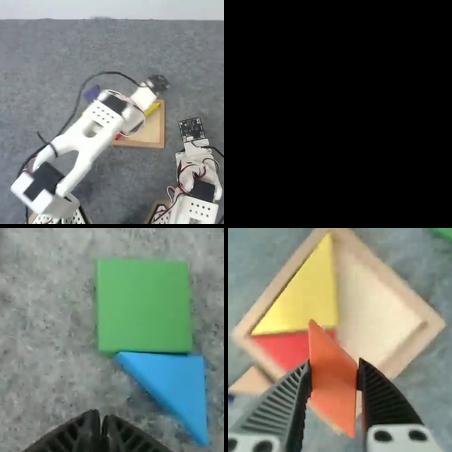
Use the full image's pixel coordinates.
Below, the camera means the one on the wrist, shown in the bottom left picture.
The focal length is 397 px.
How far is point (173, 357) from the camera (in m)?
0.150
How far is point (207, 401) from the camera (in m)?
0.163
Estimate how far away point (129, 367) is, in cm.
14.8
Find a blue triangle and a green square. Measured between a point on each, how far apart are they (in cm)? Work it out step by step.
Blue triangle: pixel (172, 386), depth ≈ 14.9 cm
Green square: pixel (145, 306), depth ≈ 15.0 cm
Gap across the image ≈ 3.2 cm
Depth gap = 15.0 − 14.9 = 0.1 cm
Total distance = √(gap across the image² + depth gap²) = √(3.2² + 0.1²) = 3.2 cm
